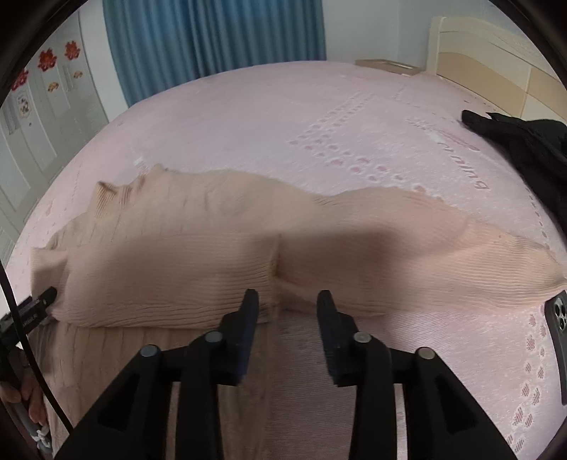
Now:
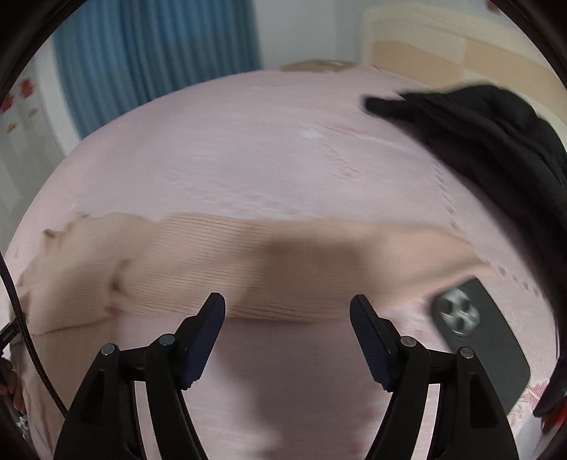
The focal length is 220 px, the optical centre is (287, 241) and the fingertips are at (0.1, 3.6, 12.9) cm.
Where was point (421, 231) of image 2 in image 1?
[537, 248]
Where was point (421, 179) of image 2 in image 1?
[525, 202]
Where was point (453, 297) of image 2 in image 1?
[558, 303]
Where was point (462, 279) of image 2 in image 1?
[559, 291]
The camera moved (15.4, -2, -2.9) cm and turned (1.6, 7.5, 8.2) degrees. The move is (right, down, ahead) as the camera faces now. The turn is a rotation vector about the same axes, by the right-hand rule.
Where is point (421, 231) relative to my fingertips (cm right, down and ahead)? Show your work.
In image 1: (537, 248)
Lens distortion: too large to triangulate
Depth ≈ 20.5 cm
Right of the camera ≈ 14.4 cm
Down from the camera ≈ -1.0 cm
Offset = (right, down, depth) - fingertips = (14.4, -1.0, 20.5) - (0.1, 3.6, 12.9) = (14.3, -4.6, 7.6) cm
Is that point where the fingertips would close? no
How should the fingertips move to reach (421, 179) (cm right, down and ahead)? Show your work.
In image 1: (525, 202)
Lens distortion: too large to triangulate
Depth ≈ 26.5 cm
Right of the camera ≈ 19.5 cm
Down from the camera ≈ -9.0 cm
Offset = (right, down, depth) - fingertips = (19.5, -9.0, 26.5) - (0.1, 3.6, 12.9) = (19.4, -12.6, 13.6) cm
Is that point where the fingertips would close? no
